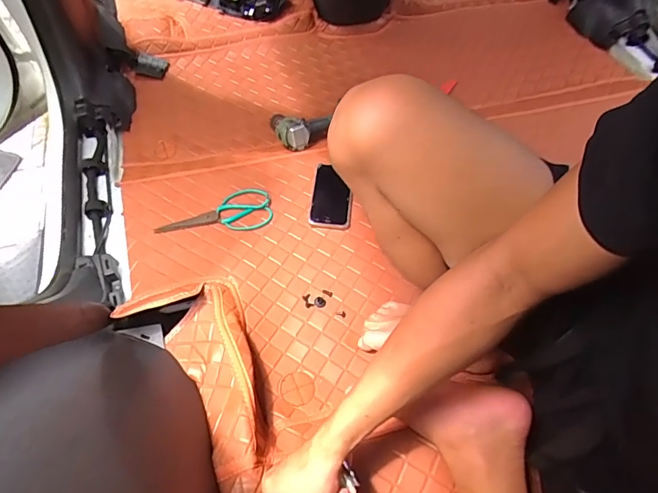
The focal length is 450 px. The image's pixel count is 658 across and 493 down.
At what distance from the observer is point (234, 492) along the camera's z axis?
53.0 centimetres

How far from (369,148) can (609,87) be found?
891 mm

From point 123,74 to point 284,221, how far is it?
2.044 feet

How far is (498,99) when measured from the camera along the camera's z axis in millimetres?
1287

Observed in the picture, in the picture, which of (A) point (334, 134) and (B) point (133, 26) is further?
(B) point (133, 26)

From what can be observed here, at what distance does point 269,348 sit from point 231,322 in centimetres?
7.9

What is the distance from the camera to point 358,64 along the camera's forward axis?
1.228 metres

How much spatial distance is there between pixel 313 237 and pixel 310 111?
0.438 meters

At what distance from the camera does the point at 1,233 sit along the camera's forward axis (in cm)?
131.4

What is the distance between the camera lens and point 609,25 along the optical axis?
1.161 m

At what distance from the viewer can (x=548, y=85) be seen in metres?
1.169

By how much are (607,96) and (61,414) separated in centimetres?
117.3

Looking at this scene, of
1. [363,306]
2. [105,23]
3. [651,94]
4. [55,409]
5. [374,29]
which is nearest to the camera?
[651,94]

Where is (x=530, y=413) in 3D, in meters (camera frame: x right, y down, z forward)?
(0.236, 0.196, 0.539)

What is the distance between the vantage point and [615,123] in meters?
0.329

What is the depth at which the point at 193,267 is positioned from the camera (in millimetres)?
789

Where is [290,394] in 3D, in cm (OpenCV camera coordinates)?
(-6.0, 22.7, 68.6)

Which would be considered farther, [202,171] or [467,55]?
[467,55]

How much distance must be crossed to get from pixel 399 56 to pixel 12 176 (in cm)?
125.1

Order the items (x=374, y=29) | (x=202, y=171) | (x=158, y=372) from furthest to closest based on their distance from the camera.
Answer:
(x=374, y=29), (x=202, y=171), (x=158, y=372)

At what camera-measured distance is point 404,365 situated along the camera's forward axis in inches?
18.18

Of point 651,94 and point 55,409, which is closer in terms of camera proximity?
point 651,94

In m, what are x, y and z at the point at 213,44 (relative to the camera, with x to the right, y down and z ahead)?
(-0.301, -0.524, 1.149)
